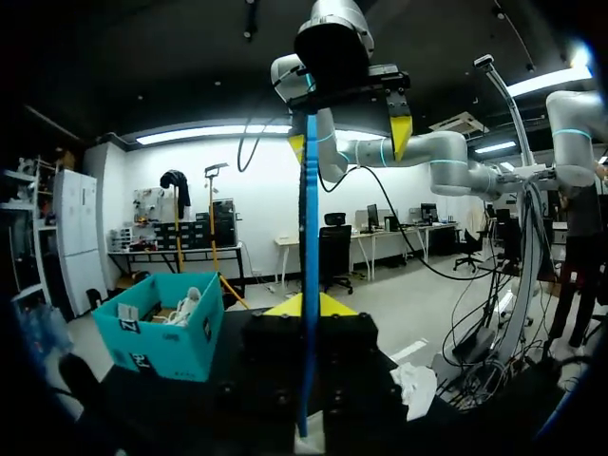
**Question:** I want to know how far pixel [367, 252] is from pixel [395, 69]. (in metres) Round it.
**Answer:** 3.5m.

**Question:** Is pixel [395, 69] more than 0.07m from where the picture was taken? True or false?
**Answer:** True.

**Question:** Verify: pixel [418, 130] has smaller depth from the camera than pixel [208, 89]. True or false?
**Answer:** False.

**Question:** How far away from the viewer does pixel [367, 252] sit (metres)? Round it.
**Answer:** 3.4m.

